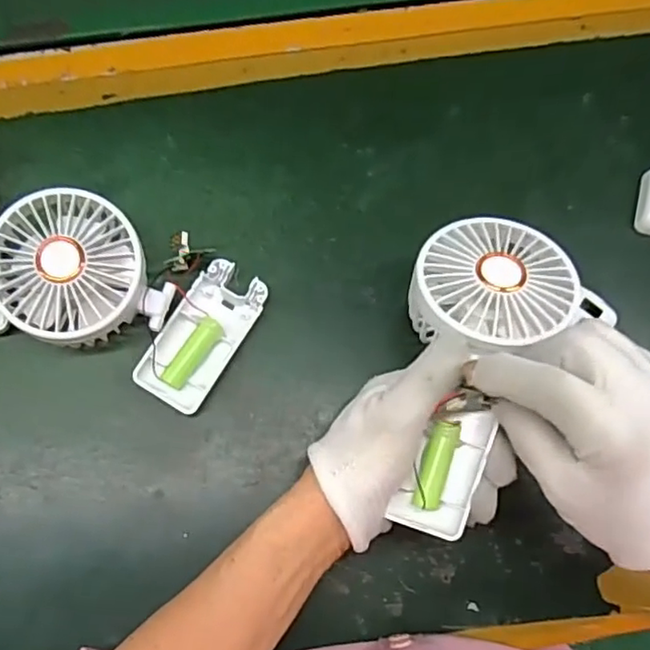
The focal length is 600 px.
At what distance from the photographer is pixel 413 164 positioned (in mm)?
432

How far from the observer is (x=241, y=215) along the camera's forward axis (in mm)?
405

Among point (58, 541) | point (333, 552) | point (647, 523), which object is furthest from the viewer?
point (58, 541)

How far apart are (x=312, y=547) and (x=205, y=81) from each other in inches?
12.46

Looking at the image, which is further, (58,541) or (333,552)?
(58,541)

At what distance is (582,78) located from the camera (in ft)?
1.510

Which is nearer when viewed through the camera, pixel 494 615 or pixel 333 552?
pixel 333 552

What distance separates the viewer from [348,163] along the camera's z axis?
425mm

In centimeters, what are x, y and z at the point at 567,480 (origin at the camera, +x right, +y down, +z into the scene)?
(11.4, 7.5, 28.6)

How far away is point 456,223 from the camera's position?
36.6 centimetres

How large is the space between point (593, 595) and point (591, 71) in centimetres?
35.1

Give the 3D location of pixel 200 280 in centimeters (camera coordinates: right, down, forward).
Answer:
(-7.9, -2.6, 37.8)

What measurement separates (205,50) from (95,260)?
0.590 ft

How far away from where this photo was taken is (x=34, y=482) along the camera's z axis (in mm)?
344

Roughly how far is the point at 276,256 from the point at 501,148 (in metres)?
0.171

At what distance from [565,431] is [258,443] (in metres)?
0.178

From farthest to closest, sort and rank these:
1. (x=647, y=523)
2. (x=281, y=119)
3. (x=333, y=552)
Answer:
1. (x=281, y=119)
2. (x=333, y=552)
3. (x=647, y=523)

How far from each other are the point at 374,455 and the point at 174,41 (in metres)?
0.321

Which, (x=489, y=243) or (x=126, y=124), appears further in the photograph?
(x=126, y=124)

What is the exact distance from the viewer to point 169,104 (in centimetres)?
42.2

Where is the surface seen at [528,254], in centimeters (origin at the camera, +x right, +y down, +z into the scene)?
(11.3, -3.7, 36.1)

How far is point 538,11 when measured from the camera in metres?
0.466

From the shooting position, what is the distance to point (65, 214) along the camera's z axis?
35.0 cm
